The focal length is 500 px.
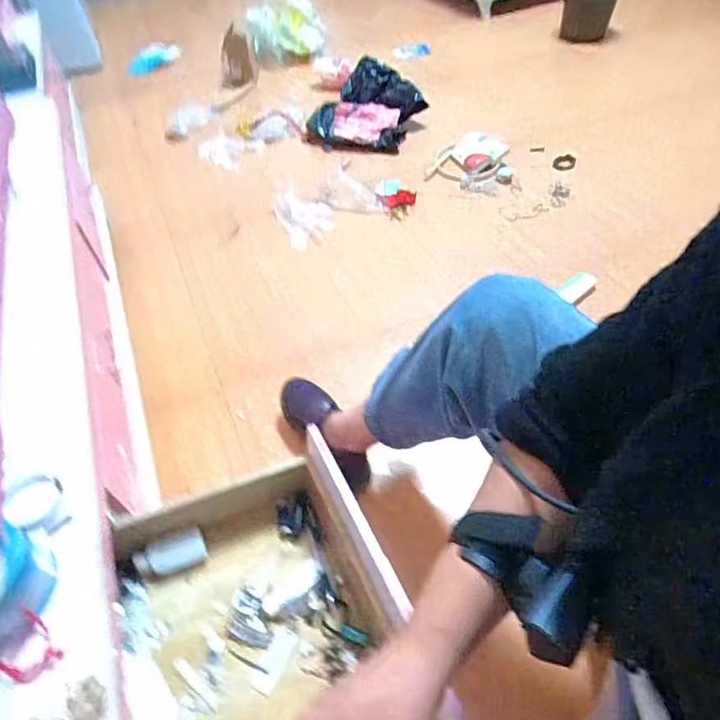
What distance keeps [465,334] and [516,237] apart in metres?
0.884

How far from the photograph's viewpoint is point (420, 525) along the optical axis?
800 mm

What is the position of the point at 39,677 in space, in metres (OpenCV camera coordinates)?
(-0.252, 0.249, 0.377)

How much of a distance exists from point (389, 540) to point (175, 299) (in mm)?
738

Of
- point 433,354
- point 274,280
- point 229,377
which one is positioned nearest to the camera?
point 433,354

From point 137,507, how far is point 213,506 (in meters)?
0.096

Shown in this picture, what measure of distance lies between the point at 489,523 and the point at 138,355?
0.864 m

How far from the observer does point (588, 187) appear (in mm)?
1374

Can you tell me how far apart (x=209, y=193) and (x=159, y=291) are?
41.9cm

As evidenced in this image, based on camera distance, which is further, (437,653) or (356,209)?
(356,209)

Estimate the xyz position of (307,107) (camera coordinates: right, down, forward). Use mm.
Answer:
(-207, -986, 2000)

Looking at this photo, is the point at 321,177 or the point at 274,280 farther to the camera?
the point at 321,177

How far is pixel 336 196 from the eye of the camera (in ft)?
4.597

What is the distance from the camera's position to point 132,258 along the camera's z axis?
3.977 ft

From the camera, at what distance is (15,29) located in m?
1.458

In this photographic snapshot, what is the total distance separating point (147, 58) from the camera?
2130 mm

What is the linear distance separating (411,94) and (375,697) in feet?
5.676

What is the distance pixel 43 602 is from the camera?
42.7 centimetres

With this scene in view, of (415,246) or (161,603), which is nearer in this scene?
(161,603)

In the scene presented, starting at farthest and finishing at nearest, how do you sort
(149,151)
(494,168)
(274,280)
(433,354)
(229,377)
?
1. (149,151)
2. (494,168)
3. (274,280)
4. (229,377)
5. (433,354)

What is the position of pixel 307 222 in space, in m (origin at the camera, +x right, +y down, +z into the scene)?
(-0.142, -0.366, 1.355)

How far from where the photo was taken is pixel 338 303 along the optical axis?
1.166 metres

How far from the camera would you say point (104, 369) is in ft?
2.581
